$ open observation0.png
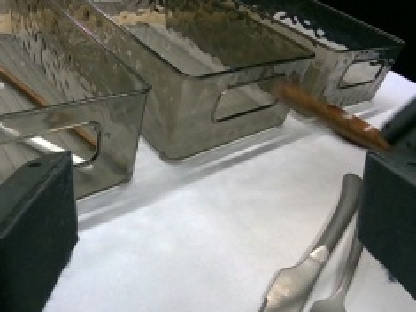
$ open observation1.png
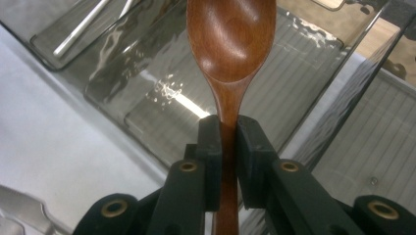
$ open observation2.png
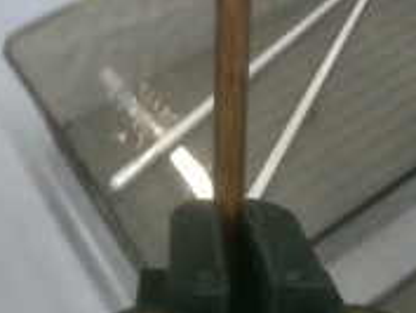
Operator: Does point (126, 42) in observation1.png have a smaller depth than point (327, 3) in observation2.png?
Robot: Yes.
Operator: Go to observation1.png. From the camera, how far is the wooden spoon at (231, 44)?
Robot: Roughly 8.1 centimetres.
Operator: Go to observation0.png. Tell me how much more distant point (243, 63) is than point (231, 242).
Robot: Roughly 16.3 centimetres.
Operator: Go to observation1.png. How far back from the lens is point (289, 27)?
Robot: Roughly 28.3 centimetres.
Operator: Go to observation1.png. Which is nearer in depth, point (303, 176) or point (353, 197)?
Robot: Point (303, 176).
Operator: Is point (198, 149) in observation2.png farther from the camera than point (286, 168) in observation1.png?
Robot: Yes.
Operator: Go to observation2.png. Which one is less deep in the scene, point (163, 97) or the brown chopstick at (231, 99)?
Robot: The brown chopstick at (231, 99).
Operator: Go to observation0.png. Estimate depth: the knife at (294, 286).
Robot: Roughly 23.7 centimetres.
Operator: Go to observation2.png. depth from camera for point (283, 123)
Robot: Roughly 29.5 centimetres.
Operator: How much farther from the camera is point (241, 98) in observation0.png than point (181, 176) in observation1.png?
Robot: 27.1 centimetres.
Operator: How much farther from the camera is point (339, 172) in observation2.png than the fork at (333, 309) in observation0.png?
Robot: 5.0 centimetres.
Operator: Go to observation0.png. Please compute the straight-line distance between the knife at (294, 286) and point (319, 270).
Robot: Roughly 2.5 centimetres.
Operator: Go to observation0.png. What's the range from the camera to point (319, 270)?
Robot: Roughly 25.2 centimetres.
